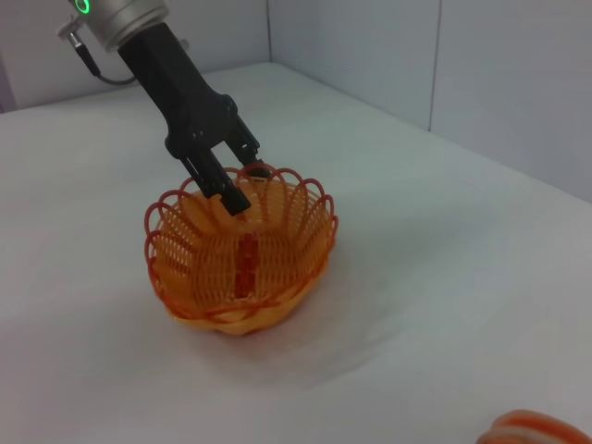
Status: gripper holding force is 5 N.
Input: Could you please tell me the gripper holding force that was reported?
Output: 5 N
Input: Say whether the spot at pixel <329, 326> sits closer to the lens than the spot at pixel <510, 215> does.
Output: Yes.
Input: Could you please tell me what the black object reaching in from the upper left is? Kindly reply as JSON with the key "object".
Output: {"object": "robot gripper"}
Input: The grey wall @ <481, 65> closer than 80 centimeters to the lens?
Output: Yes.
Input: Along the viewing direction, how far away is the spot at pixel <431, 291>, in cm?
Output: About 38.0 centimeters.
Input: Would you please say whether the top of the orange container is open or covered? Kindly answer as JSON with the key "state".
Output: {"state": "open"}
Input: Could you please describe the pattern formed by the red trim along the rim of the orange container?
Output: Open, repeating loops
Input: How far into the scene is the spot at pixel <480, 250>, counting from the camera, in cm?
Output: About 41.9 centimeters.
